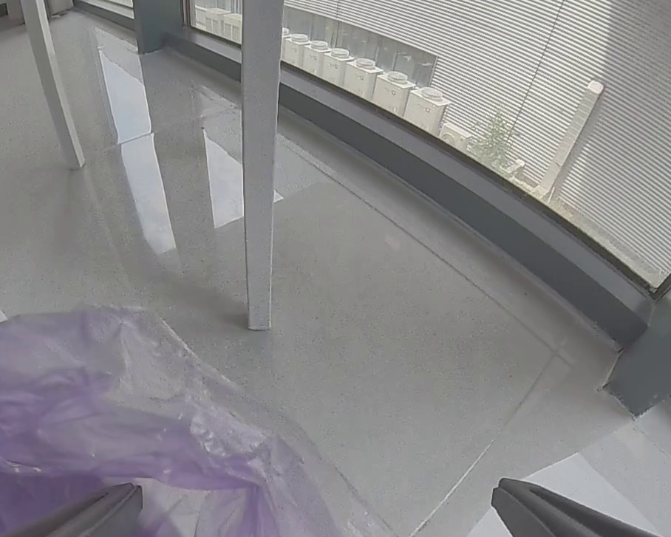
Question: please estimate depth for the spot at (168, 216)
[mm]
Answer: Depth: 526 millimeters.

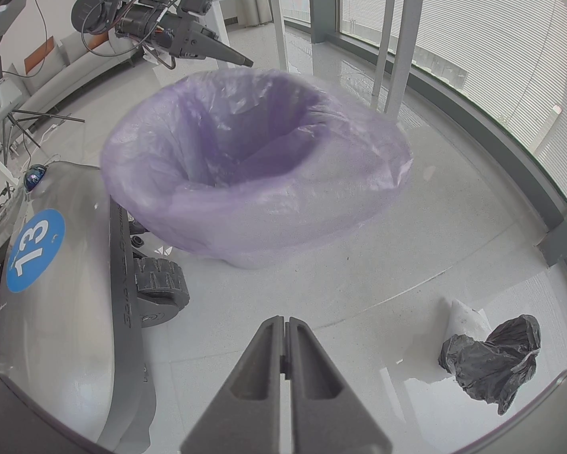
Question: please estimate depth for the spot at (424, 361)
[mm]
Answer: Depth: 254 millimeters.

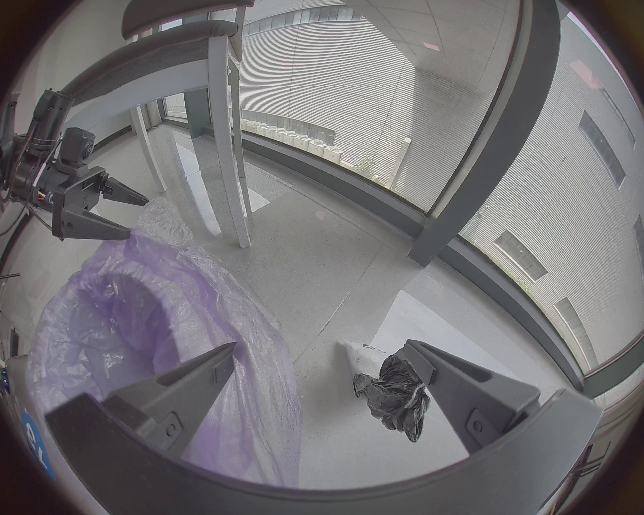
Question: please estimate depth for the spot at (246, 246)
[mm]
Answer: Depth: 399 millimeters.

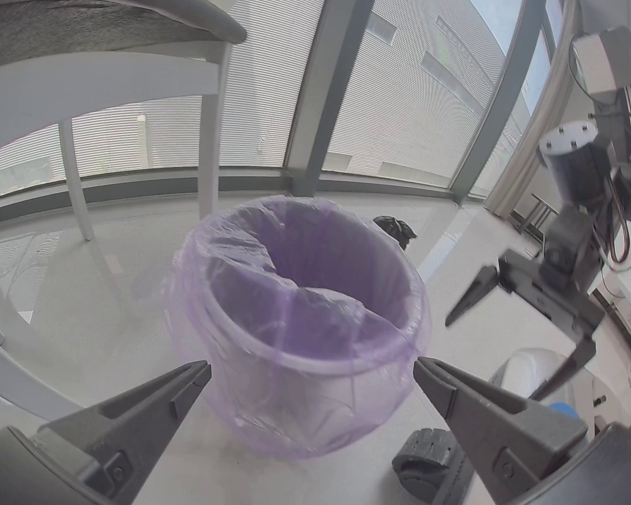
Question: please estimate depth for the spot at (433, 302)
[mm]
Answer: Depth: 549 millimeters.

